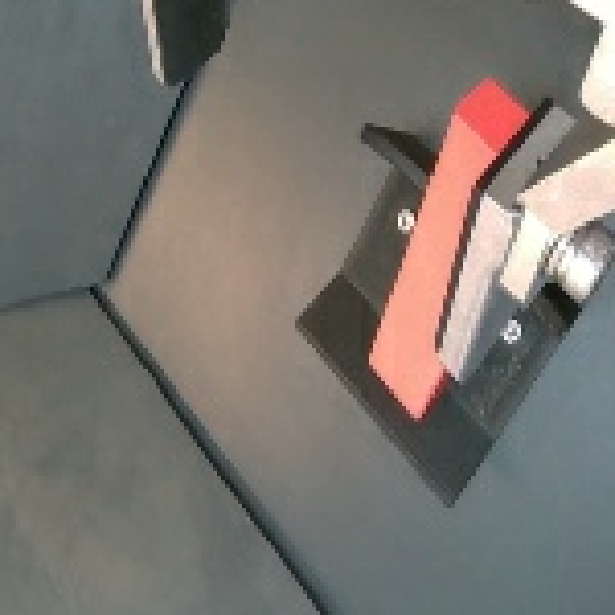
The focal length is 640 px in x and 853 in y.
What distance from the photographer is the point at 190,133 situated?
0.455 metres

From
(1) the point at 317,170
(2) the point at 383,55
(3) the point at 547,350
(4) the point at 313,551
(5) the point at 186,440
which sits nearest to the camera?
(3) the point at 547,350

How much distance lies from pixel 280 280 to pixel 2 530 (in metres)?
0.236

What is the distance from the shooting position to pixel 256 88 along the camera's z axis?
426 millimetres

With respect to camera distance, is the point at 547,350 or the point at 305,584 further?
the point at 305,584

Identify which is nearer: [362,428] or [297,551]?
[362,428]

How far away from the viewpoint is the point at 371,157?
0.394 m

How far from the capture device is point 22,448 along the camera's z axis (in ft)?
1.513

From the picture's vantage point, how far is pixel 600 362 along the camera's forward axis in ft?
1.131

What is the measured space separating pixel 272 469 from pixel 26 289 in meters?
0.224

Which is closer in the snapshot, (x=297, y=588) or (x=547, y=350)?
(x=547, y=350)

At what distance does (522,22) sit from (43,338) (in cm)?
37.9

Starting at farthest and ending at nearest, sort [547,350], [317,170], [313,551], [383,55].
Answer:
[313,551], [317,170], [383,55], [547,350]

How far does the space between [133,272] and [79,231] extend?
0.046 metres

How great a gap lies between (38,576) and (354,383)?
24.3 centimetres

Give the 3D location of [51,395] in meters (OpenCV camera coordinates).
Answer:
(-0.194, 0.050, 0.477)

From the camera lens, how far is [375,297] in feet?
1.293

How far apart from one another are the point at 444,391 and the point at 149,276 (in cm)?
23.4

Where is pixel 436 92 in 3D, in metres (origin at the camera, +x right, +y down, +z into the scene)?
(0.075, -0.094, 0.372)

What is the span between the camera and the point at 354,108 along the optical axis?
15.58 inches

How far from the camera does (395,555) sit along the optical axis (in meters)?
0.411

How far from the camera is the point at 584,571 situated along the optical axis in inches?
14.10

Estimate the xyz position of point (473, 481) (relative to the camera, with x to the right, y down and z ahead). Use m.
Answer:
(0.098, 0.077, 0.383)
